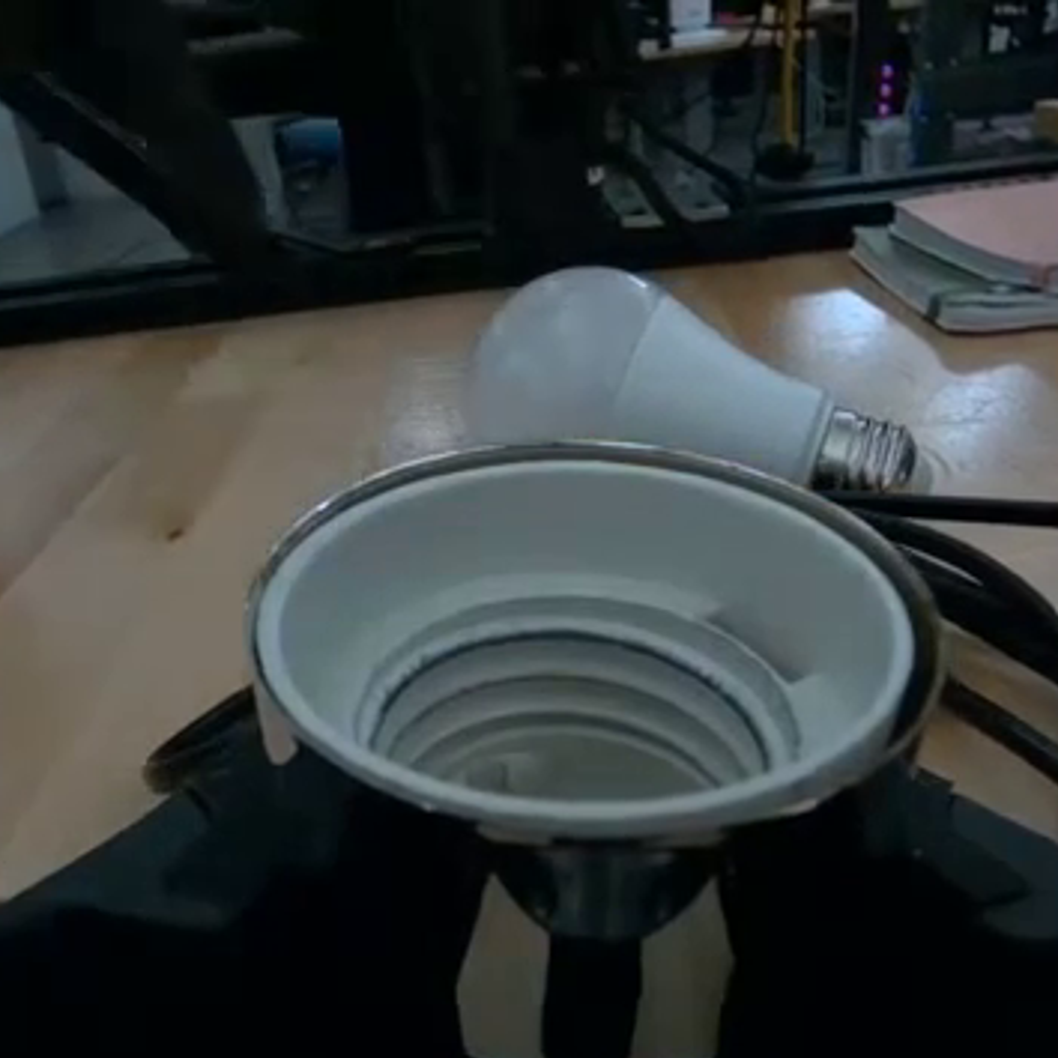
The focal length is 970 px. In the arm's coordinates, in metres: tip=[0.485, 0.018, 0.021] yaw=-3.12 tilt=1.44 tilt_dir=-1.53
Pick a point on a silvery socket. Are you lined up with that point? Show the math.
Silvery socket: at (590, 694)
Where the gripper would land, going straight down: (527, 705)
Gap right in the picture ≈ 0.007 m
Gap up in the picture ≈ 0.001 m
Picture right, in the arm's axes = (cos(yaw), sin(yaw)) = (cos(-3.12), sin(-3.12)) = (-1.000, -0.022)
Picture up, in the arm's axes = (-sin(yaw), cos(yaw)) = (0.022, -1.000)
Move = gap right × picture right + gap up × picture up = 0.007 × (-1.000, -0.022) + 0.001 × (0.022, -1.000) = (-0.007, -0.001) m
New position = tip + move = (0.485, 0.018) + (-0.007, -0.001) = (0.478, 0.017) m
Distance to move = √((-0.007)² + (-0.001)²) = 0.007 m
Lined up (within 0.02 m)? 0.007 < 0.02, so yes
